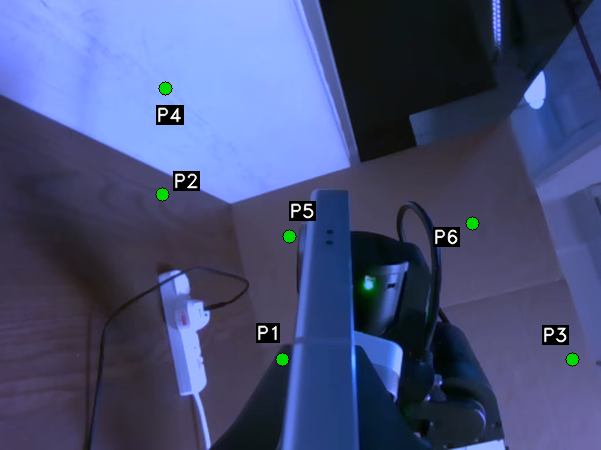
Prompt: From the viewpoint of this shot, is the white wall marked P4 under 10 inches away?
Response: no

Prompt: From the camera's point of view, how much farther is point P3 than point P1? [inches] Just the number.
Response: 30.9

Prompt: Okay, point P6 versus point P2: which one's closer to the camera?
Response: point P2

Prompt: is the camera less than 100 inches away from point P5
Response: yes

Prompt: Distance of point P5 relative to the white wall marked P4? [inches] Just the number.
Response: 24.0

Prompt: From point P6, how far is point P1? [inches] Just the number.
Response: 38.4

